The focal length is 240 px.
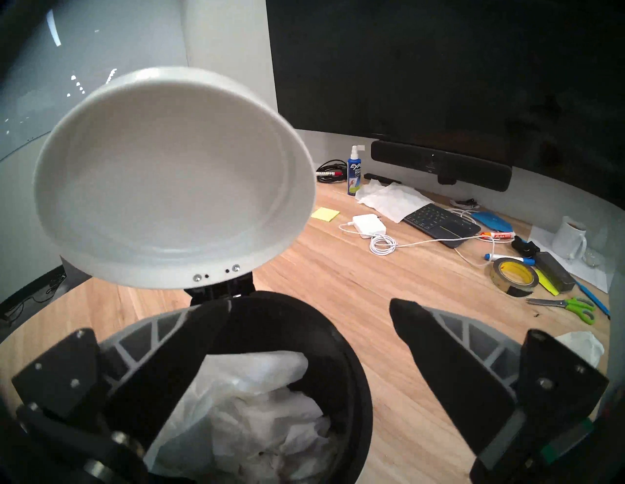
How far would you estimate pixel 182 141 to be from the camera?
0.131m

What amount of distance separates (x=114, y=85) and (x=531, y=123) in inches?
30.41

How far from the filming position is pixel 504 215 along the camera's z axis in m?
0.740

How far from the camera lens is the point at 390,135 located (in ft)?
2.581

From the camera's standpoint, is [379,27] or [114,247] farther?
[379,27]

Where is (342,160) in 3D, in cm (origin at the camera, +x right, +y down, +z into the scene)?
(16.2, -40.1, 116.6)

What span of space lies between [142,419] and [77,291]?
79.8cm

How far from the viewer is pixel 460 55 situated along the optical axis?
0.521m

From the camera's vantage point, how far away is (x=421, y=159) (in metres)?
0.734

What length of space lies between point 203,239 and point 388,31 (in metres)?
0.837

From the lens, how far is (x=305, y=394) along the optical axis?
191 mm

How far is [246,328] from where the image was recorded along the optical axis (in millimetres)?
196

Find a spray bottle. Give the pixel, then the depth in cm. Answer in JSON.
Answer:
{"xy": [354, 171], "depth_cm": 88.2}

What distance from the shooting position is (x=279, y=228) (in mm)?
208

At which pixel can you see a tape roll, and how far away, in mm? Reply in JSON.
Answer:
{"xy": [513, 275], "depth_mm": 485}

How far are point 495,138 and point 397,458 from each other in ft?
2.415

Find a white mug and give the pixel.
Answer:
[572,241]

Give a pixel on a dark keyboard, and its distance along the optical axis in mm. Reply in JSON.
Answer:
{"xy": [439, 222], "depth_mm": 685}

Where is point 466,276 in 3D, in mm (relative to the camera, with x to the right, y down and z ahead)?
(365, 83, 524)

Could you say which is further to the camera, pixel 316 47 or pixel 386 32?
pixel 316 47

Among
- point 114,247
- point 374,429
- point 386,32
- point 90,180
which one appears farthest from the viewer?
point 386,32

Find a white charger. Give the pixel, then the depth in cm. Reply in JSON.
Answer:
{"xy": [369, 225], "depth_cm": 69.8}
